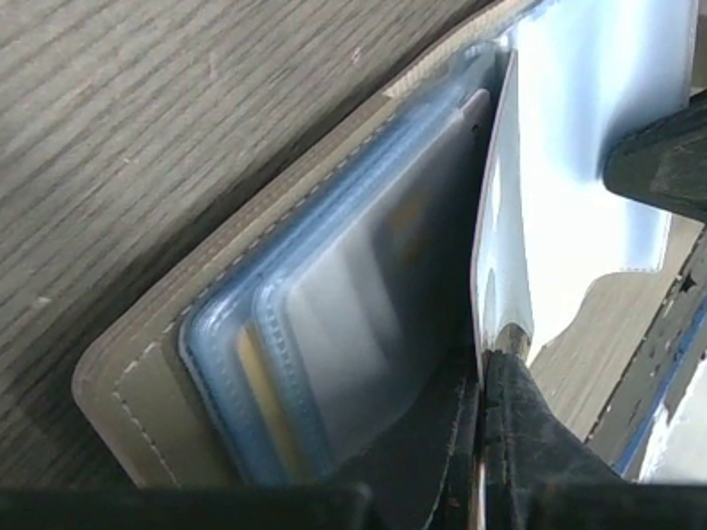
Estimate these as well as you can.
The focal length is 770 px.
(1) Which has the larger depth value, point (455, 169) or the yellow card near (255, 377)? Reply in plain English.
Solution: Of point (455, 169) and the yellow card near (255, 377), the one with the larger depth is point (455, 169).
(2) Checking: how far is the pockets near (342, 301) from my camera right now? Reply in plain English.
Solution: In this image, the depth of the pockets near (342, 301) is roughly 0.119 m.
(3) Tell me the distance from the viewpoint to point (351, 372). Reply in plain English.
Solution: Point (351, 372) has a depth from the camera of 0.126 m.
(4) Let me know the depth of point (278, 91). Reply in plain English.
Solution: From the lens, point (278, 91) is about 0.104 m away.
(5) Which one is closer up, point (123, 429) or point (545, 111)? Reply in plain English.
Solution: Point (123, 429) and point (545, 111) differ in depth, and the closer of them is point (123, 429).
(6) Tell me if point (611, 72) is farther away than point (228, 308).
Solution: Yep
